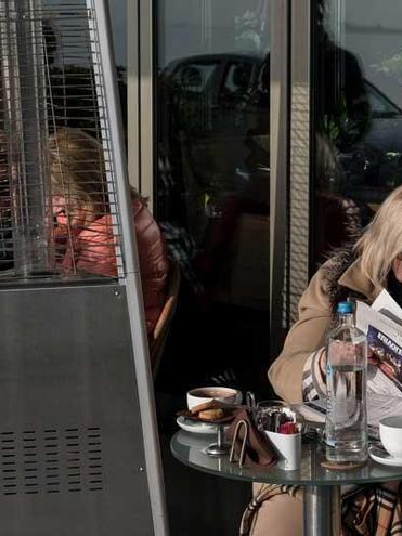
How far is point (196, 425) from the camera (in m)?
3.021
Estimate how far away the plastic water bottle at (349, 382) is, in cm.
290.2
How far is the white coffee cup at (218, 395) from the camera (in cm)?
320.7
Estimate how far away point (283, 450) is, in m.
2.793
